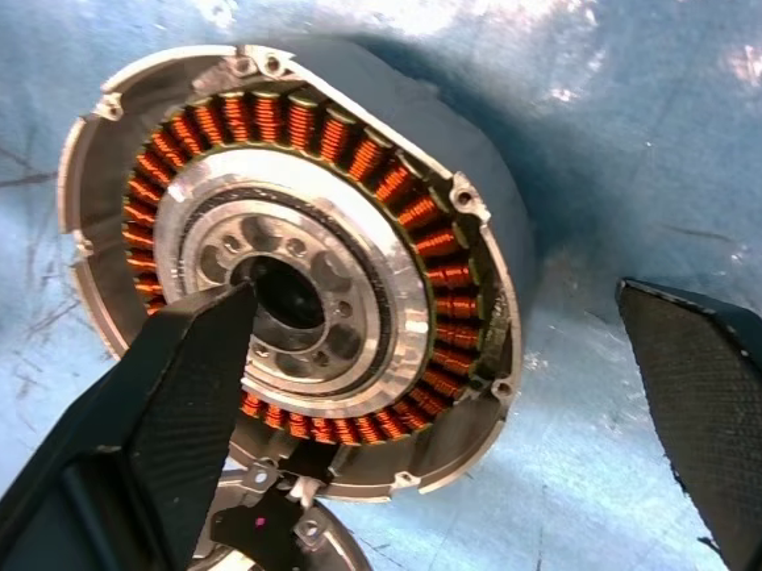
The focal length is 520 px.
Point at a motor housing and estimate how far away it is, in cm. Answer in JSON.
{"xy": [291, 270], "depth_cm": 10.1}
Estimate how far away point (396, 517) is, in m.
0.172
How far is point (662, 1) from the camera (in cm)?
8.2
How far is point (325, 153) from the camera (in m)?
0.086
